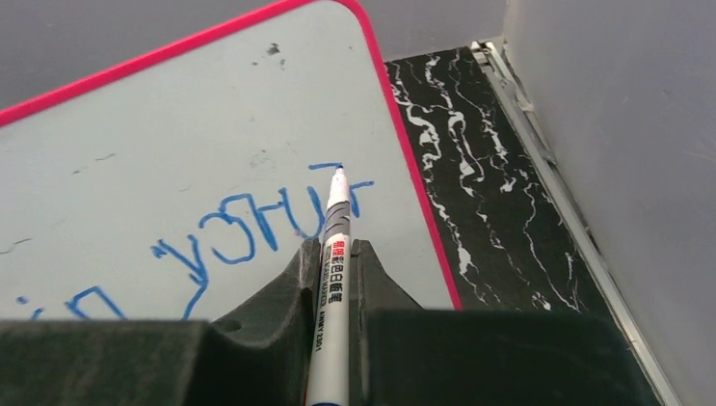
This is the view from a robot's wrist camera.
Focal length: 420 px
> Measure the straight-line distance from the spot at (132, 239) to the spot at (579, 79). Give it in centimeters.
42 centimeters
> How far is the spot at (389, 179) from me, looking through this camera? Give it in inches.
10 inches
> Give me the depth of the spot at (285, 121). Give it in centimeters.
22 centimeters
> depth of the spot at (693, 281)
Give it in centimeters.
32 centimeters
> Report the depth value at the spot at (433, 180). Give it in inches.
18 inches
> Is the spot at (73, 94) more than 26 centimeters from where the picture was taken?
no
